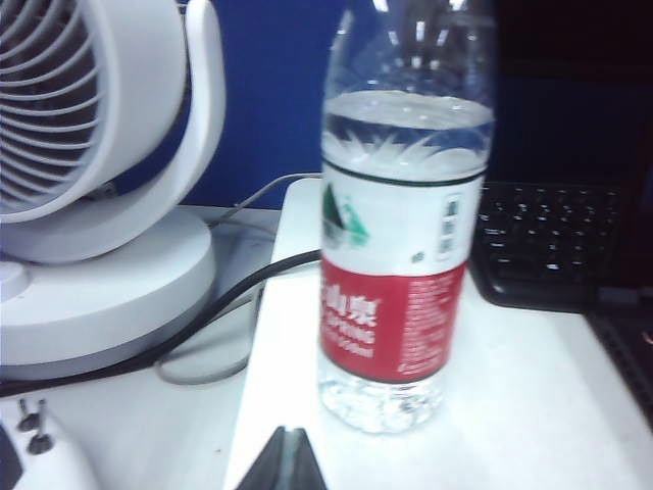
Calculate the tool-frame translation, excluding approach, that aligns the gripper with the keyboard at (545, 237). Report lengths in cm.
right by 16.5 and down by 8.5
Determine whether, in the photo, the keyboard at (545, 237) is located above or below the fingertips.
above
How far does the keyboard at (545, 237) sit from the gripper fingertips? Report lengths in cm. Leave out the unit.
30.9
